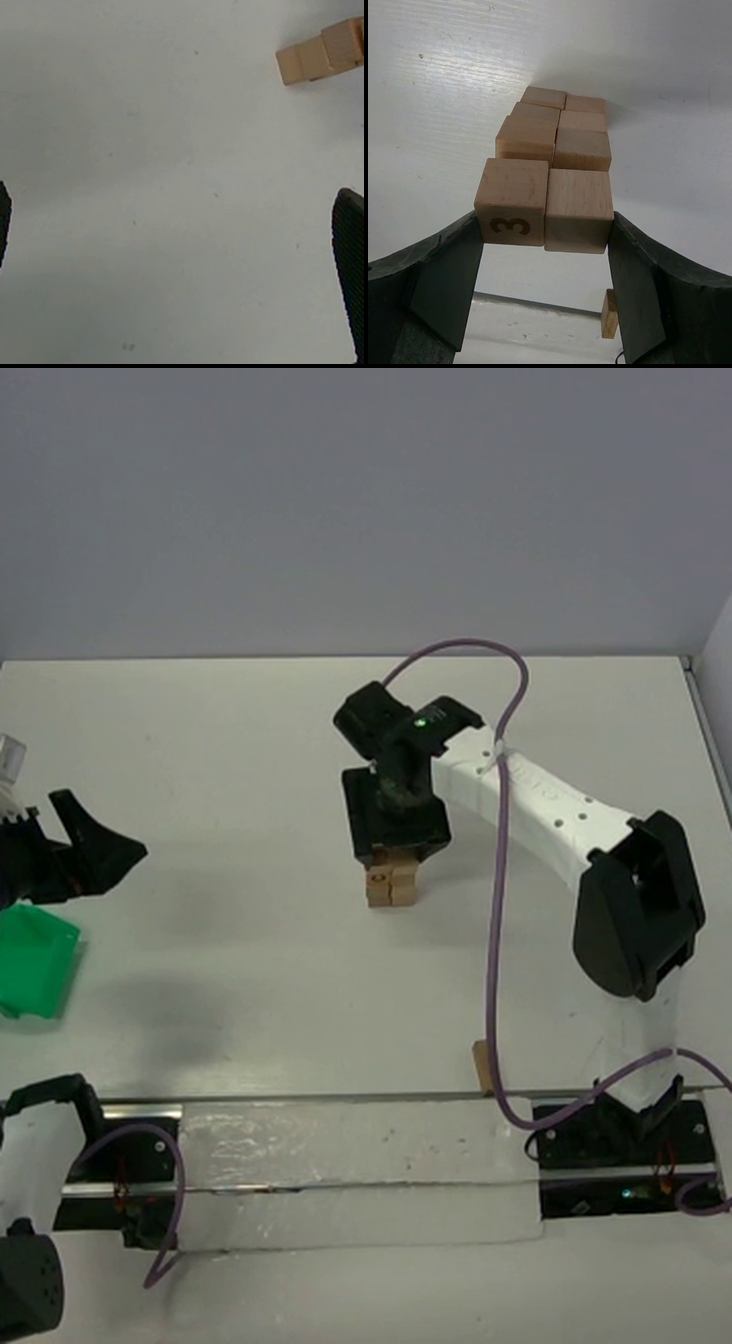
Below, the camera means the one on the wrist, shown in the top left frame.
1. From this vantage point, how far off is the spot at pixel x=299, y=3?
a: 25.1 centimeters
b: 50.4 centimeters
b
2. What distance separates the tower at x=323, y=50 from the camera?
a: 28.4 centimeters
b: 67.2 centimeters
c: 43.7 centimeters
c
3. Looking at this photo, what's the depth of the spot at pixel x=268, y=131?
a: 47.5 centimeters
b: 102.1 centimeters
a
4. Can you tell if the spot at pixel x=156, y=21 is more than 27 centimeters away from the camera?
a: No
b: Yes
b
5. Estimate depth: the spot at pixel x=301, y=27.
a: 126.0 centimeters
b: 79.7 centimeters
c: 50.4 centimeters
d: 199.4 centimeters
c
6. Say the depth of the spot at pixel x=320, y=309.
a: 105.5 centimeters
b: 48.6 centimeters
b
